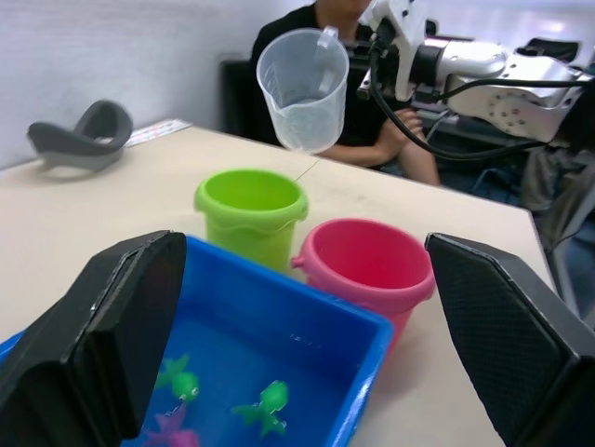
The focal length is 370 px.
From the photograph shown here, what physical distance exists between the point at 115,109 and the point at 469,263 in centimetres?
73.6

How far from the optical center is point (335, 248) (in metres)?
0.34

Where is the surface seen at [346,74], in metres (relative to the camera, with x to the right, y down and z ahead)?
(0.049, -0.141, 0.350)

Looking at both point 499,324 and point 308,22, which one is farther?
point 308,22

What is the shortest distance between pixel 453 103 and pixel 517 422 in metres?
0.36

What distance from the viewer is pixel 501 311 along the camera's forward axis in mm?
68

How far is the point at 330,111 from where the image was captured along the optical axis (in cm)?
36.3

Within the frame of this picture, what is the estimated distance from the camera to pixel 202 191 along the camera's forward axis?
0.36m

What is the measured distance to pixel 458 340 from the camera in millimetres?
84

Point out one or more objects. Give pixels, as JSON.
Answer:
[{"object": "clear cup", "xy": [305, 88]}]

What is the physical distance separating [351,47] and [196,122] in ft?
2.08

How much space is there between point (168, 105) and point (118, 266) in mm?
849

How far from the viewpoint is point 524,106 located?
327 mm

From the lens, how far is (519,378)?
6.4 cm

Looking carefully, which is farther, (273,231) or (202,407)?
(273,231)

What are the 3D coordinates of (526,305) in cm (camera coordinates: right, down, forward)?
(4.1, 1.5, 6.3)

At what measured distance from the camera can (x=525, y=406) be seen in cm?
6.3

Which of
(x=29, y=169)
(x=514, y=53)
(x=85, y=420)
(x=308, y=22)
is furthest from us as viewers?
(x=308, y=22)
